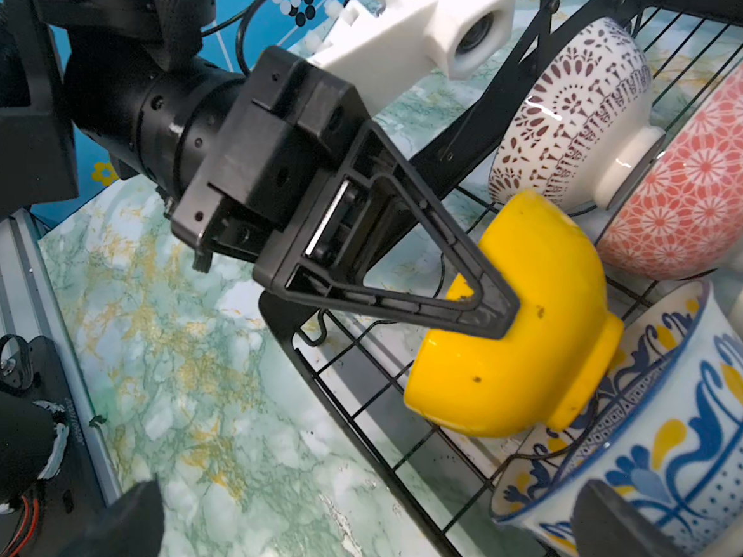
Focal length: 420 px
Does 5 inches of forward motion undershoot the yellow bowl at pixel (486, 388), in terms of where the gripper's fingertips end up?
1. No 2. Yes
1
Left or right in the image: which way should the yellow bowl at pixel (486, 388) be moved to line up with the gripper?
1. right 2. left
2
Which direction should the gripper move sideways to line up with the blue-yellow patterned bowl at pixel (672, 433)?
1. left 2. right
2
